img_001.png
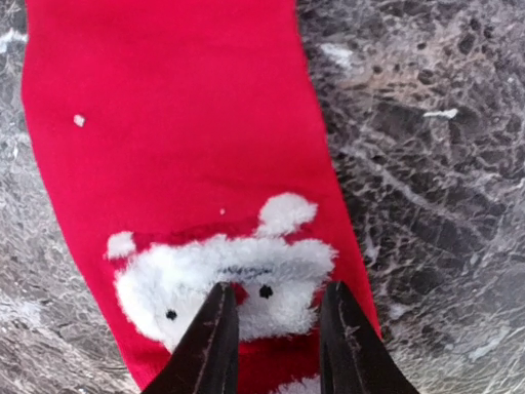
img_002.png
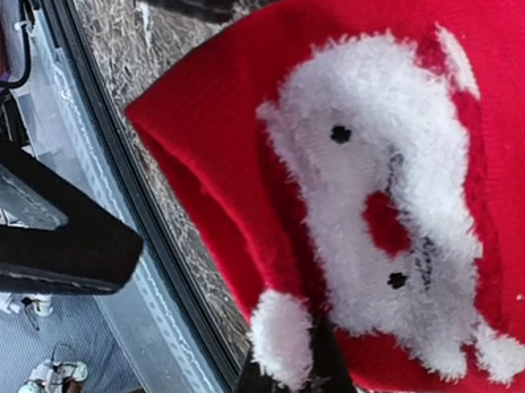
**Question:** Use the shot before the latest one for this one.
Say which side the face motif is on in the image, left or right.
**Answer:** left

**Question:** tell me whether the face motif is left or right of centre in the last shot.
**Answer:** right

